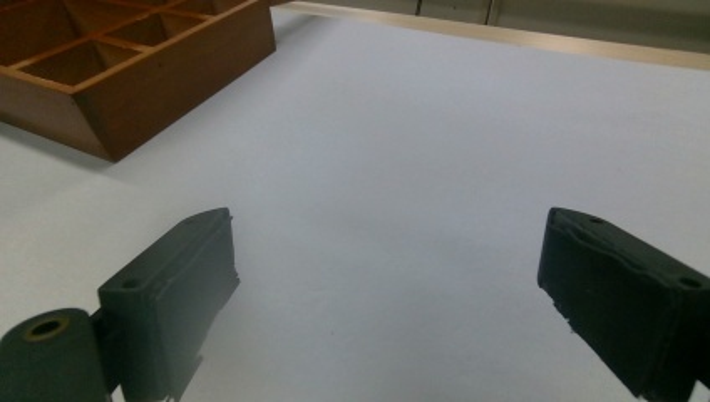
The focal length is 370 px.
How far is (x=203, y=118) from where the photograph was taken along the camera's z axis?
0.276 metres

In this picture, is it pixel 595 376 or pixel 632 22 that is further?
pixel 632 22

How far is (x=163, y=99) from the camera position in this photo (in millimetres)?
258

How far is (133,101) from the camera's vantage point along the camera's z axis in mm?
237

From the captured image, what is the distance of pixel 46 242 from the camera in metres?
0.194

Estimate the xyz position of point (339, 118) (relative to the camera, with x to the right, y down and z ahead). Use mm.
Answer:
(-11, -61, 271)

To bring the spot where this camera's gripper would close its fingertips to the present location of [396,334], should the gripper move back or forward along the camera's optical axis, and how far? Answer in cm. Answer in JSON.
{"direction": "forward", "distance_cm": 4.1}

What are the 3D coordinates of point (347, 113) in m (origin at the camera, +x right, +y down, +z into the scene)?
(-0.005, -0.066, 0.275)

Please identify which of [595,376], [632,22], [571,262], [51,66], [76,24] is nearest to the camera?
[571,262]

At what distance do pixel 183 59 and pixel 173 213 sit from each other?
0.410ft

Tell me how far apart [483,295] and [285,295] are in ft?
0.297

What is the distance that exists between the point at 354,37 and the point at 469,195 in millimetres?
245

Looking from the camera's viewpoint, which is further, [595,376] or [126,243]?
[126,243]

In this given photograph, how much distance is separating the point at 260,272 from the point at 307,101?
16.0 cm

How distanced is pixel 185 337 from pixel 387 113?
231 millimetres

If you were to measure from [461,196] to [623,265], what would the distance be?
14.2 centimetres

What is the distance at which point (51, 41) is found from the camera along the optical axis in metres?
0.347

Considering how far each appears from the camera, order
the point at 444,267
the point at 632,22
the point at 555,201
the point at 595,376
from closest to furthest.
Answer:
the point at 595,376 → the point at 444,267 → the point at 555,201 → the point at 632,22

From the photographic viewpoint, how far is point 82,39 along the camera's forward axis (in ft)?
0.853

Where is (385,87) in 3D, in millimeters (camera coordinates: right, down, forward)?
(26, -93, 301)

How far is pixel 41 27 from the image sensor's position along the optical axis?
33.6cm

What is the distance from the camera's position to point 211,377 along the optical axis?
0.470ft

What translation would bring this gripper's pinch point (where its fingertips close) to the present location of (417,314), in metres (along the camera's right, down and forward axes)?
(0.019, 0.043, 0.047)

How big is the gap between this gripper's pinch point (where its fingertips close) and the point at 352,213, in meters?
0.091

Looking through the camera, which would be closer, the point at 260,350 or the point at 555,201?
the point at 260,350

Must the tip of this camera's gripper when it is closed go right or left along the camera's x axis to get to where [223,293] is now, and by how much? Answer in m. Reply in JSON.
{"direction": "left", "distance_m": 0.041}

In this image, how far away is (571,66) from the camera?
321mm
